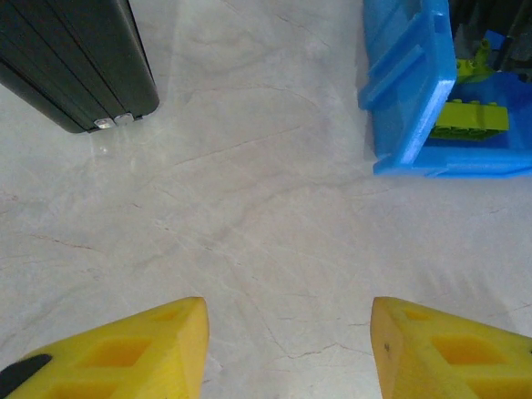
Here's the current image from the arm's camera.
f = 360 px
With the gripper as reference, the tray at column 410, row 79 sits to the right.
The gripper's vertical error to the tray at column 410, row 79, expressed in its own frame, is 3.3cm up.
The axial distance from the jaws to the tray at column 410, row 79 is 15.4cm.
